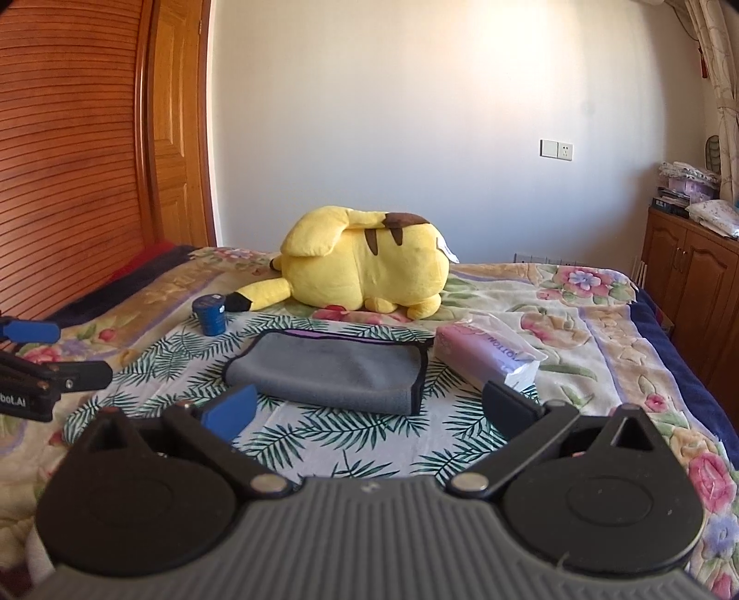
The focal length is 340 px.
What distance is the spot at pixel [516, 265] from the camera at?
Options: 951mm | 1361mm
951mm
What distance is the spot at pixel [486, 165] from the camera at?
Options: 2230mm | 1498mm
1498mm
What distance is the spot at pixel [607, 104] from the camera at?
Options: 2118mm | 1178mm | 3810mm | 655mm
1178mm
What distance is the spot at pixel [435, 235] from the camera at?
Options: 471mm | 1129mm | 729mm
729mm
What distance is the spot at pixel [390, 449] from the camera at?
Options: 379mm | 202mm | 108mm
379mm
